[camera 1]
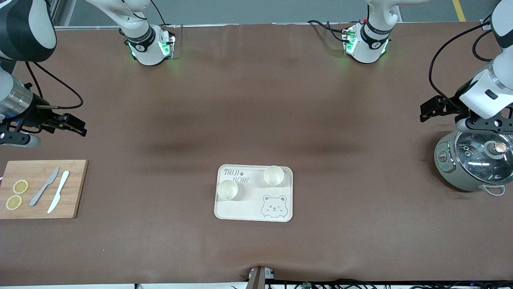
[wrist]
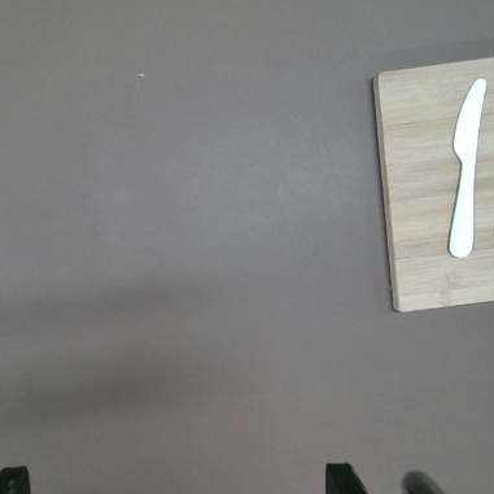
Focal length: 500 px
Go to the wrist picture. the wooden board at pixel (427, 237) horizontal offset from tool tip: 23.2 cm right
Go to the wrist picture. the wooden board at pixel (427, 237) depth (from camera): 50.3 cm
